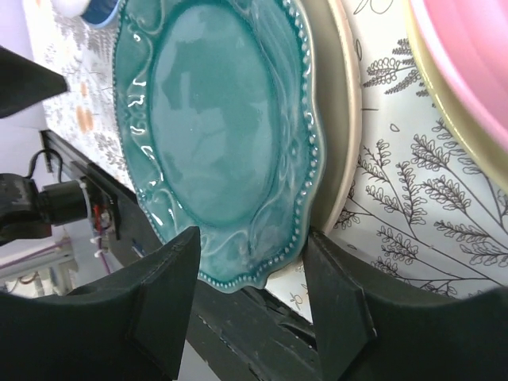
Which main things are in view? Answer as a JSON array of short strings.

["teal plate with a beaded edge", "cream plate", "pink dish", "leaf-patterned surface", "black gripper fingers"]

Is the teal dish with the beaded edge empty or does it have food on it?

The teal dish is empty.

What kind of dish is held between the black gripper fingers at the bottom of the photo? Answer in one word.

Plate

What is the distance that the fingertips are from the cream-rimmed plate seen at column 340, row 143?

The gap between the jaw tips and the cream-rimmed plate seen at column 340, row 143 is about 2.3 in.

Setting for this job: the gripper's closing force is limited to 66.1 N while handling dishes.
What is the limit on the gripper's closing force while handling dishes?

The closing force is limited to 66.1 N.

